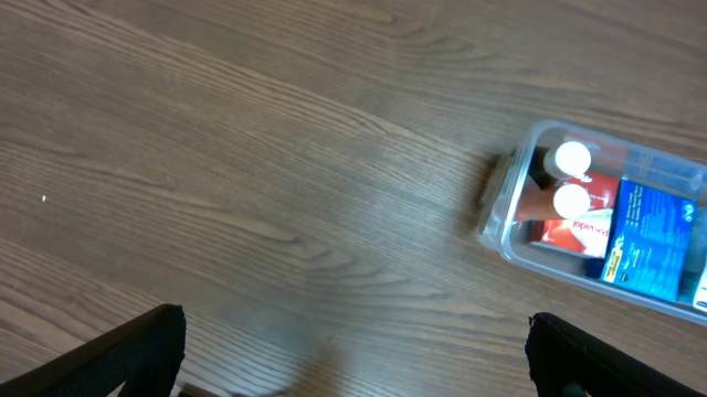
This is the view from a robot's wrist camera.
Estimate the camera's range to the spot at pixel (164, 225). Use cm.
Answer: 40.4 centimetres
Can you tell how far the spot at pixel (212, 228) is from the camera? Use cm.
Answer: 40.5 centimetres
farther from camera: the spot at pixel (685, 122) or the spot at pixel (635, 164)?
Answer: The spot at pixel (685, 122)
Give me the depth of the spot at pixel (202, 379). Use cm.
Answer: 39.4 centimetres
i need the depth for the spot at pixel (88, 313)
Use cm.
Answer: 39.7 centimetres
Calculate the distance from the spot at pixel (164, 225) to the spot at pixel (246, 77). Use cm.
Answer: 19.4 centimetres
